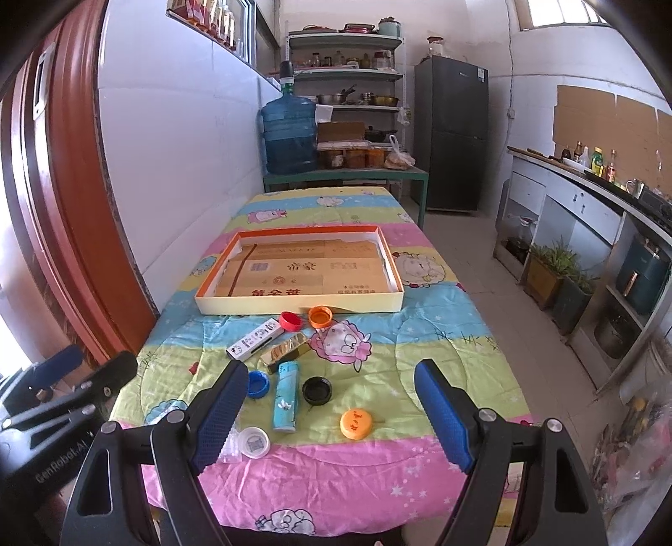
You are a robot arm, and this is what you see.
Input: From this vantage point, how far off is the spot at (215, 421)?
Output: Around 78 millimetres.
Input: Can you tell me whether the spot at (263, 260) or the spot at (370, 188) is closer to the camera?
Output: The spot at (263, 260).
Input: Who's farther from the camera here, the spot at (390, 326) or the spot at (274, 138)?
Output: The spot at (274, 138).
